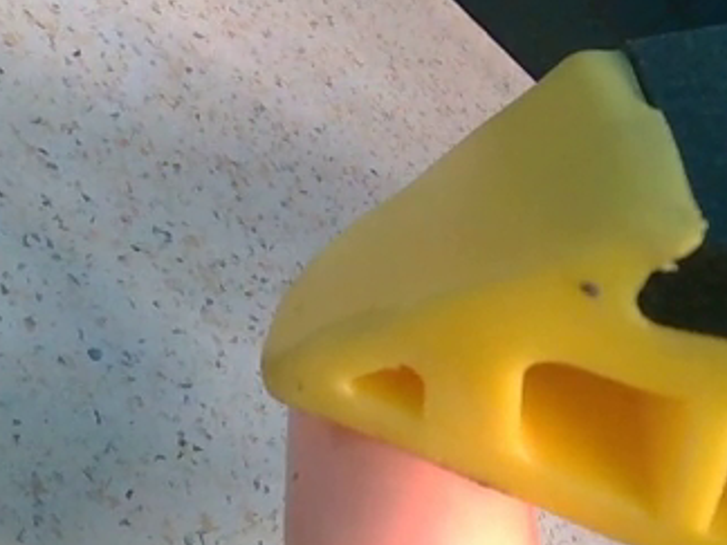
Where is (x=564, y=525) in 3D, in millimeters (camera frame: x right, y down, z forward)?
(75, 94, 316)

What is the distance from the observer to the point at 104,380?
0.191 meters

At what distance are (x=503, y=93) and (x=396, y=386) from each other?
0.442 m

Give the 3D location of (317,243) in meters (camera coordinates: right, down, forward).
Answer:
(-0.014, -0.009, 0.278)

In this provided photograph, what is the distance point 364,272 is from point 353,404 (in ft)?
0.034

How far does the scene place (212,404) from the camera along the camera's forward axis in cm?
21.2

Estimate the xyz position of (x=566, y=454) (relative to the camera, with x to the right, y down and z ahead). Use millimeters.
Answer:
(14, 13, 59)

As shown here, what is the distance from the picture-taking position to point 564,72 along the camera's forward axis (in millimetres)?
76

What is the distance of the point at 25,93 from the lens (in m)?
0.213

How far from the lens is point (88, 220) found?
0.687ft

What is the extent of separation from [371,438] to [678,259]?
0.029 metres

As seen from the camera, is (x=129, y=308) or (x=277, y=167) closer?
(x=129, y=308)

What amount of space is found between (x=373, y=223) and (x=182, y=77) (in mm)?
204

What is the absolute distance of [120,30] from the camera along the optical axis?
25.2 centimetres

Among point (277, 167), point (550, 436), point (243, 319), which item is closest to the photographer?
point (550, 436)

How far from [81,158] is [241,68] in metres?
0.088

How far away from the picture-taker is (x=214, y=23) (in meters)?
0.291

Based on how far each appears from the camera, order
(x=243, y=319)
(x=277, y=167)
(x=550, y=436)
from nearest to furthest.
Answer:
(x=550, y=436) → (x=243, y=319) → (x=277, y=167)

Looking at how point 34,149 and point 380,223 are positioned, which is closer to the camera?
point 380,223

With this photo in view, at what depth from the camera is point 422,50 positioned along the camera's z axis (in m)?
0.423

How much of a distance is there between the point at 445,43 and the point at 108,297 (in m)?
0.292

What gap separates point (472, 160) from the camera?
0.072 metres

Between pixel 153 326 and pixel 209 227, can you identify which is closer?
pixel 153 326
